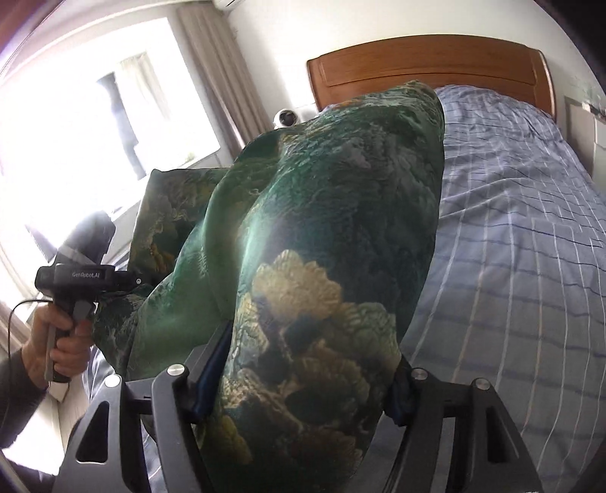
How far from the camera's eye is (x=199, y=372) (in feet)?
0.235

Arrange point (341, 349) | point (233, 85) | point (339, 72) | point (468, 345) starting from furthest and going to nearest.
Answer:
point (233, 85) > point (339, 72) > point (468, 345) > point (341, 349)

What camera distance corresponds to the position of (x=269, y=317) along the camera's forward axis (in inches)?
2.78

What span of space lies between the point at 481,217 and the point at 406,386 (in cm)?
39.4

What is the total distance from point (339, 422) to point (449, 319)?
0.648 ft

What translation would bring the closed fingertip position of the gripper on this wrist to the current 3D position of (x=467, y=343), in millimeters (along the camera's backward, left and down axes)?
(-40, -160, 41)

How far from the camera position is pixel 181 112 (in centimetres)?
198.6

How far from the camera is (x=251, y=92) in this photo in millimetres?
1919

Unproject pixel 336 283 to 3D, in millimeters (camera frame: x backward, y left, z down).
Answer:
(-71, -12, 6)

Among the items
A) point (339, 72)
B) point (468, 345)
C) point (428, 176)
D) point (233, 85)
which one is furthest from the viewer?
point (233, 85)

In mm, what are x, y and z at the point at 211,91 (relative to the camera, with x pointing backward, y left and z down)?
(-1690, 856, -1677)

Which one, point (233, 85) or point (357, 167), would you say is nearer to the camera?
point (357, 167)

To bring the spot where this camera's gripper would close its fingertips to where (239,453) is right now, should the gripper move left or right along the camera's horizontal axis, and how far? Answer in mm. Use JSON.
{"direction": "left", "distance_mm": 21}

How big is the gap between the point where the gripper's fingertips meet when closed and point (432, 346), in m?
0.146

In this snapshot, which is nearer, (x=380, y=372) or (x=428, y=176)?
(x=380, y=372)

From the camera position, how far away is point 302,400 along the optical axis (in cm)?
6.1

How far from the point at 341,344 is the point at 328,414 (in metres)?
0.024

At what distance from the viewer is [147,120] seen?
193.8 centimetres

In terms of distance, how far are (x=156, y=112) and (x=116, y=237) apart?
1.651 meters

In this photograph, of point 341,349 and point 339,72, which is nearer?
point 341,349

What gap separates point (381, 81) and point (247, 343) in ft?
5.655

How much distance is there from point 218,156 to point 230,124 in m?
0.360

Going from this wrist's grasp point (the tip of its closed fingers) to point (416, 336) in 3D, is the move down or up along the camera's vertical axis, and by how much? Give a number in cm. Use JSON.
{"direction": "down", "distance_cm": 3.7}

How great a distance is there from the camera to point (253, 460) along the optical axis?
0.180 feet

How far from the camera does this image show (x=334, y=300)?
0.069 metres

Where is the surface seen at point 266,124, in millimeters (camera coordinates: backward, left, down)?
(-2147, 351, -1469)

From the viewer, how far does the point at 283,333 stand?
6.8cm
